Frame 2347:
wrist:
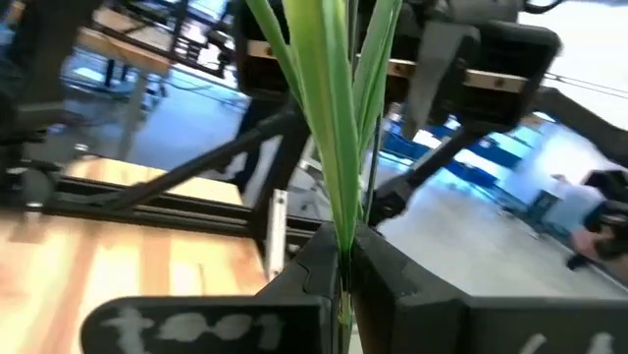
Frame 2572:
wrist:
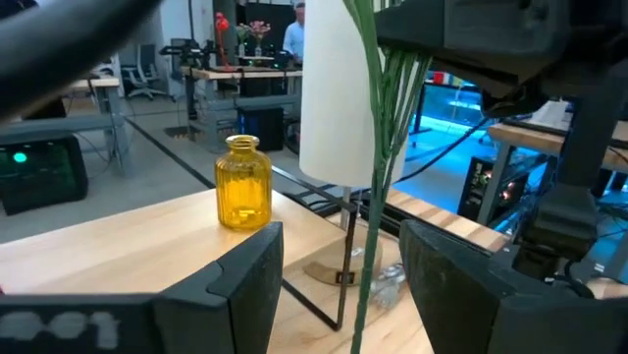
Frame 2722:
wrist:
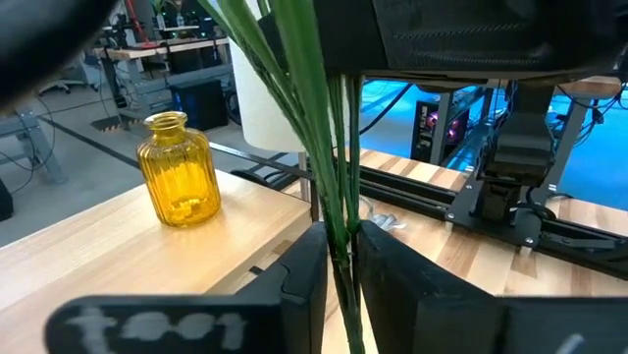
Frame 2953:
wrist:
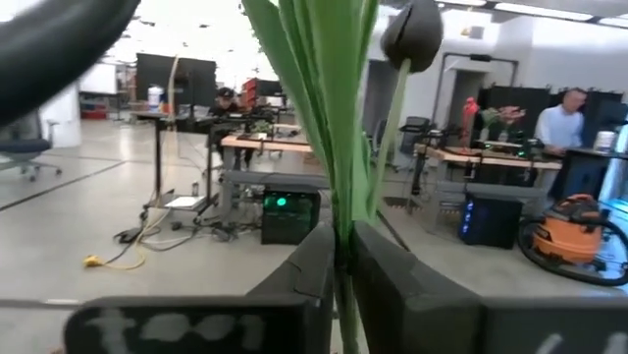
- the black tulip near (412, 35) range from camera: 17.0 cm
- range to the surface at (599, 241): 266.3 cm
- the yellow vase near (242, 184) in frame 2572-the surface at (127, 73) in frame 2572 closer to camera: The yellow vase near (242, 184) in frame 2572
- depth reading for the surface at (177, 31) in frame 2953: 377.3 cm
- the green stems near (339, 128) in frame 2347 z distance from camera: 8.4 cm
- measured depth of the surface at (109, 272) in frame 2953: 206.9 cm
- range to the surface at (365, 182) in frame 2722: 61.1 cm
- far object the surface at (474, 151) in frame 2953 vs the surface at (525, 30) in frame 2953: The surface at (525, 30) in frame 2953
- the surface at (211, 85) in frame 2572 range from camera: 338.8 cm
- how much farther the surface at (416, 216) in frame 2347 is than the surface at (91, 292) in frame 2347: 333.1 cm
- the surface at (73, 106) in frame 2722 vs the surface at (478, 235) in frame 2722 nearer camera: The surface at (478, 235) in frame 2722
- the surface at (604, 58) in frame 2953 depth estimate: 372.4 cm
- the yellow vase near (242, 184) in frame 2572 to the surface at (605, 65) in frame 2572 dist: 28.6 cm
